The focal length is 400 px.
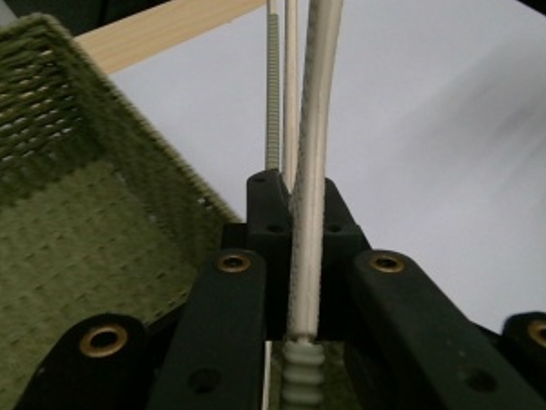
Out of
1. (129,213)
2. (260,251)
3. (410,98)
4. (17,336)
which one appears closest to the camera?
(260,251)

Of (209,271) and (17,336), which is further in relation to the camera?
(17,336)

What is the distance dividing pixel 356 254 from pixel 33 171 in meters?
0.335

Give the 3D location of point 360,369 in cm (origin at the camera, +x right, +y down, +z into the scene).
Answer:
(1.8, 3.3, 8.0)

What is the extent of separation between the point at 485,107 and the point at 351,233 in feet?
1.480

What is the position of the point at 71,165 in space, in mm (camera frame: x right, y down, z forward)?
(-177, -34, 340)

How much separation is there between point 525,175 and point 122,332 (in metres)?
0.456

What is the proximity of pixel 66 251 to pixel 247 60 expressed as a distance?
0.919ft

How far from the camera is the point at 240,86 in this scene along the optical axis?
424 mm

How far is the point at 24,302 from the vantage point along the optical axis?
27.6 cm

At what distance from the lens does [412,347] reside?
57 millimetres

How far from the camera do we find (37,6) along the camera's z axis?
137.1cm

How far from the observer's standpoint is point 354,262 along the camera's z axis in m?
0.080

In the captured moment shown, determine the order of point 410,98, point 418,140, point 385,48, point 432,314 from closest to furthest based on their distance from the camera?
1. point 432,314
2. point 418,140
3. point 410,98
4. point 385,48

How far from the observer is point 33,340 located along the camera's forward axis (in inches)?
10.40

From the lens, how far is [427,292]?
7.0cm

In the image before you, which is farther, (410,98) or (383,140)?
(410,98)

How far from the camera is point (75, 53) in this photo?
26.0 centimetres

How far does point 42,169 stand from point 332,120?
11.06 inches

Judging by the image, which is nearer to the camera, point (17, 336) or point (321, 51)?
point (321, 51)

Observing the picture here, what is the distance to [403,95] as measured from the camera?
45.2cm

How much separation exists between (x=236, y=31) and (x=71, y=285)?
13.50 inches

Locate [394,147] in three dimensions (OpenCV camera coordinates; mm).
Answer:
(124, -59, 407)
